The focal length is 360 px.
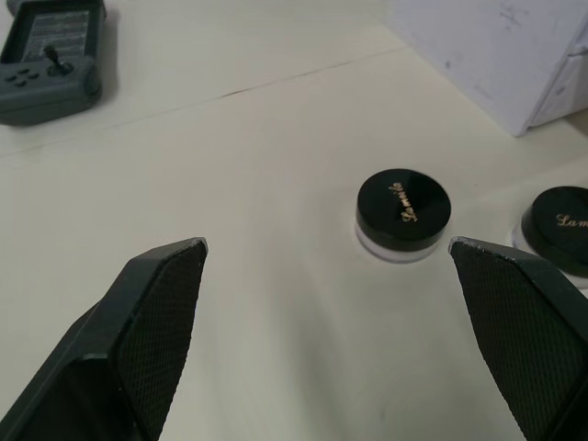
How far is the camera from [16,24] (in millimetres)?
362

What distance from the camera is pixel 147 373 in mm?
63

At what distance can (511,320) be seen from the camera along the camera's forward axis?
0.240ft

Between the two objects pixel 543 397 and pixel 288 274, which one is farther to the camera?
pixel 288 274

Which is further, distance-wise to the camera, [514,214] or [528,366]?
[514,214]

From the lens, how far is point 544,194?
203 mm

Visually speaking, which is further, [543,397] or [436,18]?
[436,18]

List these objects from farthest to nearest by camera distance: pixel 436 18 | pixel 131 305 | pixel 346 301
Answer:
pixel 436 18 → pixel 346 301 → pixel 131 305

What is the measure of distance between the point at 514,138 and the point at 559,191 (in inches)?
3.38

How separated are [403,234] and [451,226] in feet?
0.17

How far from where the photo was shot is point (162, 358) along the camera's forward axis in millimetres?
69

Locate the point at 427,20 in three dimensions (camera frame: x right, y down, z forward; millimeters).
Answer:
(118, -176, 317)

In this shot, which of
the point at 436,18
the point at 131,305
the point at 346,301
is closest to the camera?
the point at 131,305

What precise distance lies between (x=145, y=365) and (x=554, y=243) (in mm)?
204

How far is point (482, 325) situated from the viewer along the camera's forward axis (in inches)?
3.33

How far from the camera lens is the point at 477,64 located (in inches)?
11.13

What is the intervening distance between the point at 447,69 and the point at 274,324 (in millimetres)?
266

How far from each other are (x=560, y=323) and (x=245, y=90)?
32.1cm

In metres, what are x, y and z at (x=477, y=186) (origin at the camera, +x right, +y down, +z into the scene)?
(0.126, -0.022, 0.247)

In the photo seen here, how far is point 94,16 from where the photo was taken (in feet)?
1.24

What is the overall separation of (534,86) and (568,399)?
25.0cm

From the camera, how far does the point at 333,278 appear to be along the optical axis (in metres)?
0.21

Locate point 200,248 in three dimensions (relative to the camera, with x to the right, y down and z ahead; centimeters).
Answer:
(-2.5, 0.8, 9.5)
